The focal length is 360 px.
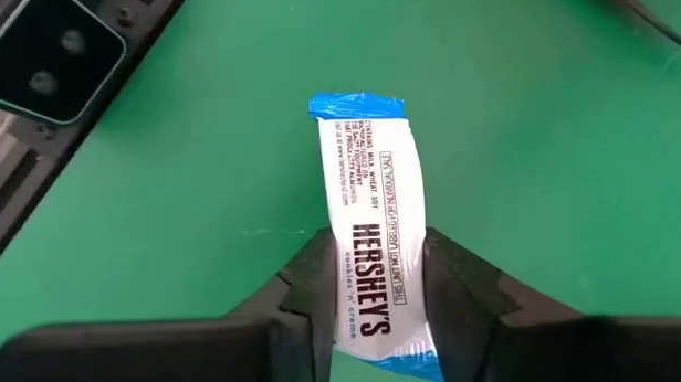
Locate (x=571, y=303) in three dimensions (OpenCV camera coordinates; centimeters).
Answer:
(10.4, 5.0, 16.1)

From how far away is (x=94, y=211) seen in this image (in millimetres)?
158

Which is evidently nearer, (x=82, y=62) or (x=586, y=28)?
(x=82, y=62)

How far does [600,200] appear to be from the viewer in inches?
6.42

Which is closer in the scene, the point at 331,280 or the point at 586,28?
the point at 331,280

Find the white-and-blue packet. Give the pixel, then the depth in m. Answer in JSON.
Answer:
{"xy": [368, 231], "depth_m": 0.097}

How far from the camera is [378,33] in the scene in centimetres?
16.4

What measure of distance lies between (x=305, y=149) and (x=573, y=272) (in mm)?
133

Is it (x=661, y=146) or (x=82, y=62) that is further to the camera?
(x=661, y=146)

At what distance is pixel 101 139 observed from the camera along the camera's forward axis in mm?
159

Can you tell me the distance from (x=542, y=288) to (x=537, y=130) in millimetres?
72

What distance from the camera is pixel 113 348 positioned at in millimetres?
35

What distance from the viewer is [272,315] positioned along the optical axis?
0.197 feet

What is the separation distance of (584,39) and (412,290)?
154 mm

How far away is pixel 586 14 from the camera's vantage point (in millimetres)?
166

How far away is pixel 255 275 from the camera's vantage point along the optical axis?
0.519 ft

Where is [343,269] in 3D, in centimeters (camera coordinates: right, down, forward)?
(0.1, 2.1, 9.4)

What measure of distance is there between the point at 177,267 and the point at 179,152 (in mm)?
51
